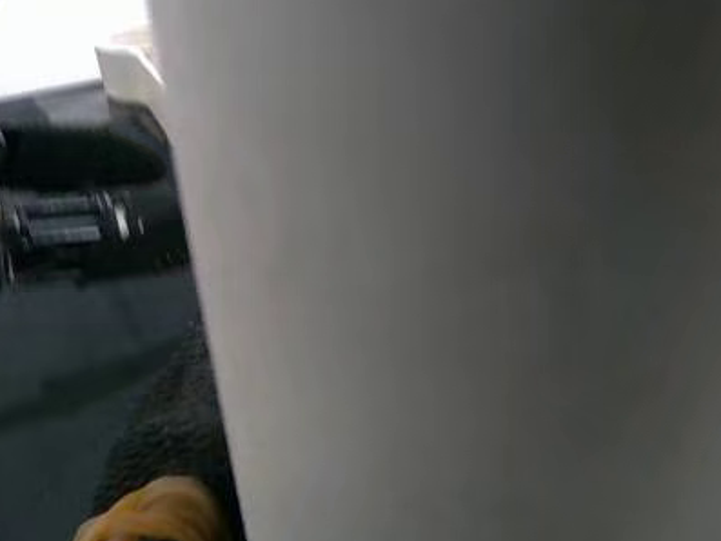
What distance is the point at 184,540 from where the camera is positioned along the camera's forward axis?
0.06 meters

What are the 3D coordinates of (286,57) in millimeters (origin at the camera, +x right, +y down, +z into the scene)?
(-5, -15, 52)

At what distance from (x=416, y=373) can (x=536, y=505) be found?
1.6cm

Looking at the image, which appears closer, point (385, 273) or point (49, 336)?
point (385, 273)

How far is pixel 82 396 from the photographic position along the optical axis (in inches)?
11.16

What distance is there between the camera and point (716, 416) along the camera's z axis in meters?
0.06

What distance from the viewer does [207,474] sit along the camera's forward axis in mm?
68

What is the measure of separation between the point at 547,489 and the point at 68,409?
25.2cm

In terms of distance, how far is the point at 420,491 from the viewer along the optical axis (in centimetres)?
6.4

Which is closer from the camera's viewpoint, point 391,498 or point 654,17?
point 654,17

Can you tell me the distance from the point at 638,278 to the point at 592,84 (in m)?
0.01

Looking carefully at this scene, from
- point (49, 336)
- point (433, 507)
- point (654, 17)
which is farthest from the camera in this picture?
point (49, 336)

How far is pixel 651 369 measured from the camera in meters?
0.05

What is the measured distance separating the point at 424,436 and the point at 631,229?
0.02m

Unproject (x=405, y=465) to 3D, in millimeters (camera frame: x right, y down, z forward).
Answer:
(4, 16, 63)

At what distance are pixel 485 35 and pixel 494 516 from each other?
40 millimetres

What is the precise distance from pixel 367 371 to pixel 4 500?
0.764ft

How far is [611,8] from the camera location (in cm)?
4.4

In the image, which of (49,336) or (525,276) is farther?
(49,336)

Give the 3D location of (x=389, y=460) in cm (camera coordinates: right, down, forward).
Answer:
(0.3, 1.6, 6.3)

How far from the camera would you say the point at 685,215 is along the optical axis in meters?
0.05

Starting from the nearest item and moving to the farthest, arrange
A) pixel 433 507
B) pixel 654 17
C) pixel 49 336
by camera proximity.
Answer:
pixel 654 17
pixel 433 507
pixel 49 336

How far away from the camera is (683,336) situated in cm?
5.3
